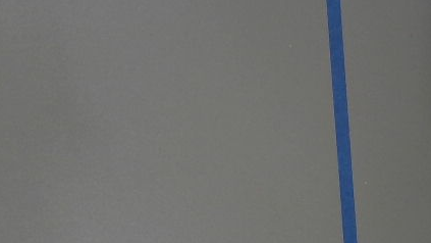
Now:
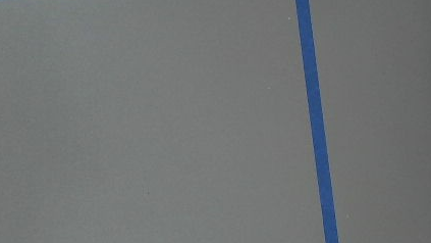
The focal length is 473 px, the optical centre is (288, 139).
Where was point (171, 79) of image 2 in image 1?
[189, 31]
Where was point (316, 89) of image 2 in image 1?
[339, 49]
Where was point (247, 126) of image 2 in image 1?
[265, 84]
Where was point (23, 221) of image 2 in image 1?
[30, 172]
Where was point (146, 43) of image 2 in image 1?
out of view
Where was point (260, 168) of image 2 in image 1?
[277, 130]
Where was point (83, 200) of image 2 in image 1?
[92, 154]
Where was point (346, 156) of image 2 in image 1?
[367, 121]
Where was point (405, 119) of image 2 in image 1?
[429, 86]
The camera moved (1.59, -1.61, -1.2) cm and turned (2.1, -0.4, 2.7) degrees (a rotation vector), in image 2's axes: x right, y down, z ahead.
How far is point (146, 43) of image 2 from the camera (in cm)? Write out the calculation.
Same point in image 1: out of view, so can't triangulate
Depth by eye ≈ 36.1 cm
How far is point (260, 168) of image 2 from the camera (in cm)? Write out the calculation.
Same point in image 1: (277, 130)
Lens distortion: small
Without the rotation = (277, 130) rotated by (-2.1, 0.4, -2.7) degrees = (280, 148)
Shift in x = 280 - 260 = 20 px
Pixels from centre = 280 - 288 = -8 px
Depth = (focal length · move right - pixels from centre · move ahead) / shift = (473 · 1.59 - (-8) · (-1.2)) / 20 = (752.07 - 9.6) / 20 = 742.47 / 20 = 37.1 cm
